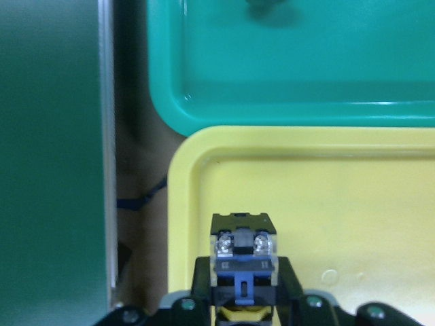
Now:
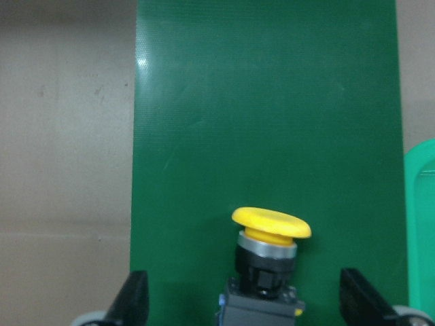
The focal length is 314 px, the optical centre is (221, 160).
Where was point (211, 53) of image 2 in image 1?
out of view
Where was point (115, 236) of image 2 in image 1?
out of view
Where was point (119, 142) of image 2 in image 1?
out of view
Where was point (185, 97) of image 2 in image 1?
out of view
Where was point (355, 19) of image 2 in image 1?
out of view
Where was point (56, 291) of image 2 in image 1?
out of view
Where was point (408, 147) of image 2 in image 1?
out of view
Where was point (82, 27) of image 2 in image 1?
out of view
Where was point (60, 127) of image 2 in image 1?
out of view
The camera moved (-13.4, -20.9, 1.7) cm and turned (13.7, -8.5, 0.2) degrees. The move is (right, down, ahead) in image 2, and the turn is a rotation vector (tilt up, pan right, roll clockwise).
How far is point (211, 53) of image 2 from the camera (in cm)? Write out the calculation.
Same point in image 1: out of view, so can't triangulate
Depth ≈ 17.6 cm
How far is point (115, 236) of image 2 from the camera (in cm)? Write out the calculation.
Same point in image 1: out of view, so can't triangulate
Depth ≈ 24.1 cm
